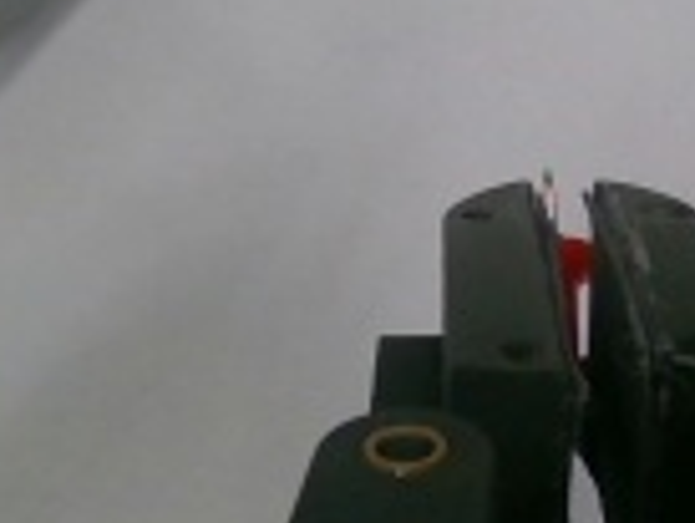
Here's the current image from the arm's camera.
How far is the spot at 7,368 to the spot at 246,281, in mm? 29
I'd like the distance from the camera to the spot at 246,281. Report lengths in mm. 138
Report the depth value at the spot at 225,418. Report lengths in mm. 133
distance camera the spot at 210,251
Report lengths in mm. 138
